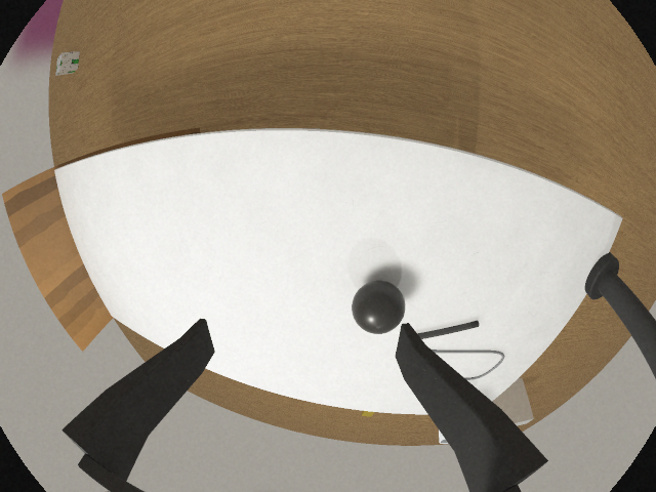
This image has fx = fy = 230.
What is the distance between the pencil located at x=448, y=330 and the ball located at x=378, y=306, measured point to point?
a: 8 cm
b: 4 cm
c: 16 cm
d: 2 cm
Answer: c
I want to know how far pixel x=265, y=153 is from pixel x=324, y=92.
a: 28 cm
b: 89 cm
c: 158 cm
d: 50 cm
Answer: b
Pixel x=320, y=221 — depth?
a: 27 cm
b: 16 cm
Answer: a
